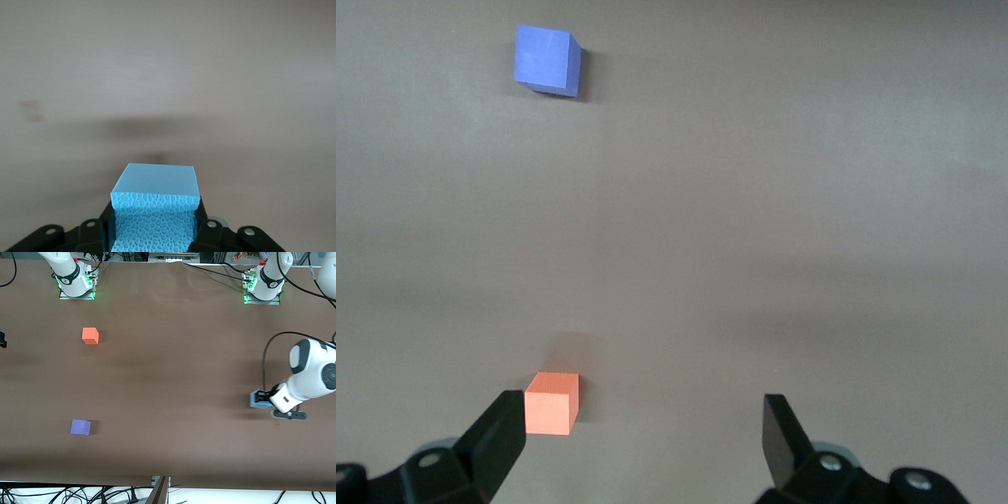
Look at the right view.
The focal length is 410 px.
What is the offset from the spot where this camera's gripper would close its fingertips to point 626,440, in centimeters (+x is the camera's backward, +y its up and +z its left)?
(-46.0, -22.8, 6.4)

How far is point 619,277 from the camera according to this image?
57.0 cm

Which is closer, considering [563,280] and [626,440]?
[563,280]

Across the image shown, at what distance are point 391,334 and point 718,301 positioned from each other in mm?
476

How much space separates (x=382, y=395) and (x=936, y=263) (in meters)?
0.833

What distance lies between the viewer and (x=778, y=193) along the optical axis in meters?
0.549

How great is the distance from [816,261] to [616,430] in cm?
39.1

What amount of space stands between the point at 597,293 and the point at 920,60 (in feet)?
1.729

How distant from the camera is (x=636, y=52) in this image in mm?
510

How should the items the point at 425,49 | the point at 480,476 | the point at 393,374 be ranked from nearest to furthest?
the point at 480,476, the point at 425,49, the point at 393,374

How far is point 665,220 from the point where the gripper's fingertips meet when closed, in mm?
404

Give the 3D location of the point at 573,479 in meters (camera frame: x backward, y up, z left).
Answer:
(-0.637, -0.357, 0.159)

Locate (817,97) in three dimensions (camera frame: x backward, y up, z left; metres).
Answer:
(-0.524, 0.203, -0.185)

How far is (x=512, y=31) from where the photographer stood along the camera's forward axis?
1.652ft

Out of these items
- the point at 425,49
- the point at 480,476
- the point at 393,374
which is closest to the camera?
the point at 480,476

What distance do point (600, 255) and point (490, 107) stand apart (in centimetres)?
23.7

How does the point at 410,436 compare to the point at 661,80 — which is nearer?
the point at 661,80

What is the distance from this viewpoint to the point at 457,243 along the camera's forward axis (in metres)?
0.558

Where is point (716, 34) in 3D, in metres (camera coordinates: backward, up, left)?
(-0.507, 0.276, -0.053)

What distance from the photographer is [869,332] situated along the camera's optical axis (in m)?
0.591

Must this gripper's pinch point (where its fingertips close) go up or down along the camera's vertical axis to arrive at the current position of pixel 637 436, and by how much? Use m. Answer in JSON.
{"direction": "down", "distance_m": 0.221}

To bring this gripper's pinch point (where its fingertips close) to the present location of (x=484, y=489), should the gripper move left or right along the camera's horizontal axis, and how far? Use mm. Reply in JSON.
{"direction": "left", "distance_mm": 48}

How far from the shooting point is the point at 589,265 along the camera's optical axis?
566mm

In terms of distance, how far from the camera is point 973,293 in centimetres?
58.1

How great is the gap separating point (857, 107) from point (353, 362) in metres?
0.795

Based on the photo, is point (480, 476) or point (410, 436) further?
point (410, 436)

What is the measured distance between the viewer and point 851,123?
0.531 metres
